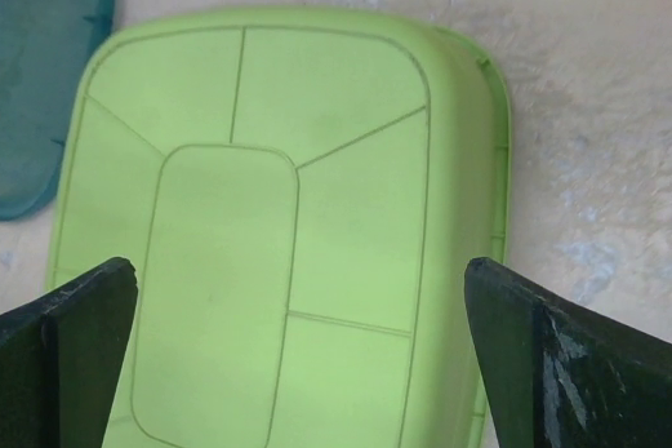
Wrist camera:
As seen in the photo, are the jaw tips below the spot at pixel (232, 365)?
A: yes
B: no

B

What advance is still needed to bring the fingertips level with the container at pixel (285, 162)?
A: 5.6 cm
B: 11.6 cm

B

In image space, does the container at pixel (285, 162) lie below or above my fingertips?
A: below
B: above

B

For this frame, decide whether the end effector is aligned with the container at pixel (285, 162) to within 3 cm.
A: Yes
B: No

B

